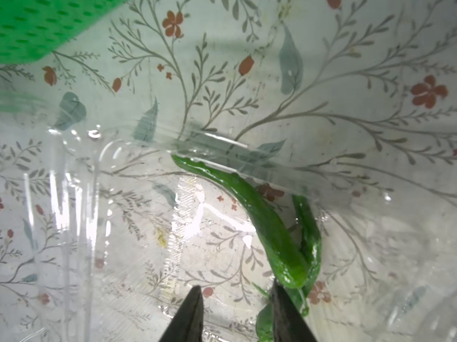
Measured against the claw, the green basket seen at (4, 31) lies left.
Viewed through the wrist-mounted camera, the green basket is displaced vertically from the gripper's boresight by 103 mm up.
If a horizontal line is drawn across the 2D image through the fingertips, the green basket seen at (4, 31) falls above it.
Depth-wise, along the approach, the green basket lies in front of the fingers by 50 mm.
